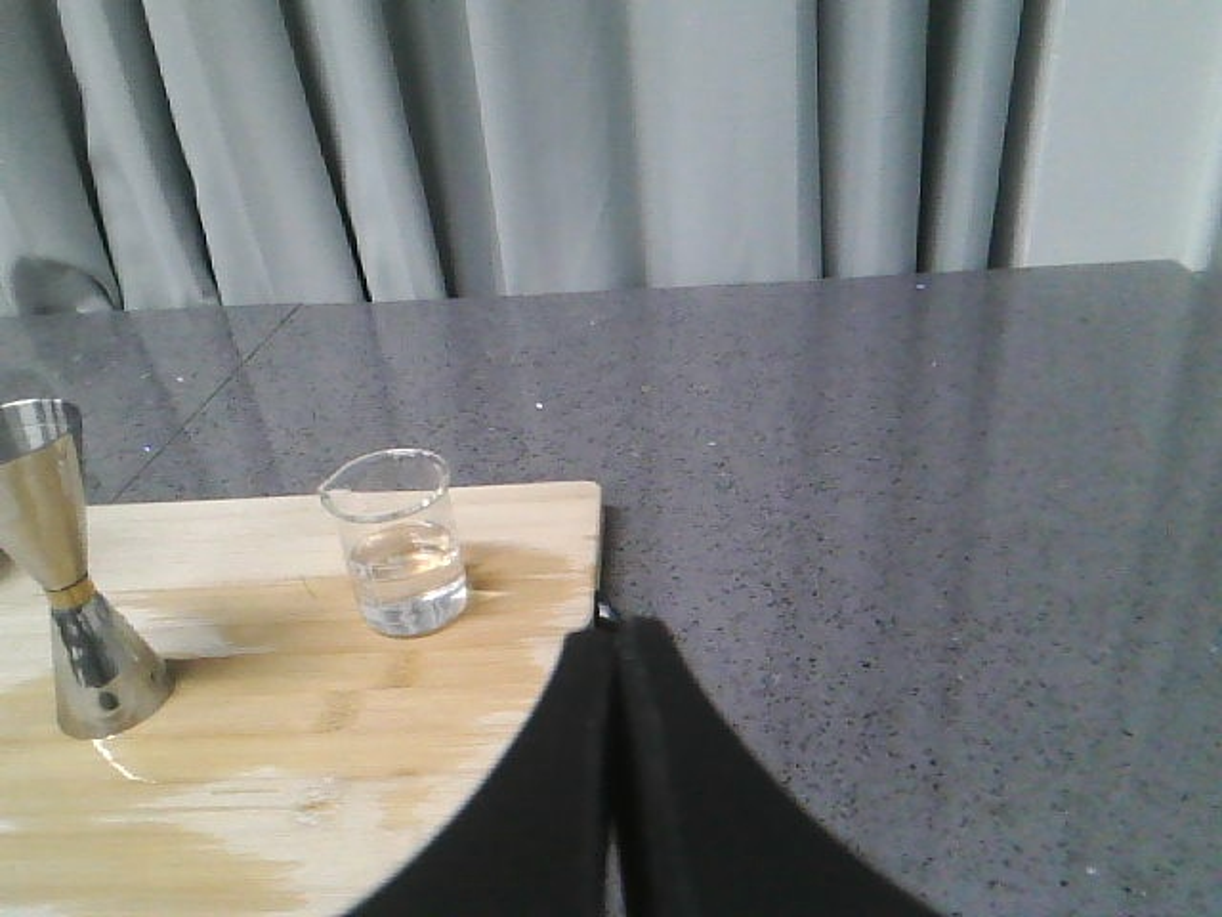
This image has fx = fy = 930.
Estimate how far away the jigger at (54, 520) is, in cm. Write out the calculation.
Real size ≈ 12.2 cm
Endpoints: (14, 401), (124, 729)
Size in the image = √((124 − 14)² + (729 − 401)²) = 346 px
Depth = focal length × real size ÷ size in the image = 930 × 12.2 ÷ 346 = 32.8 cm
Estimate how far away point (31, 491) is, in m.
0.296
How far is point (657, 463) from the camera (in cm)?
50.7
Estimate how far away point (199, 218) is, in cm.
76.4
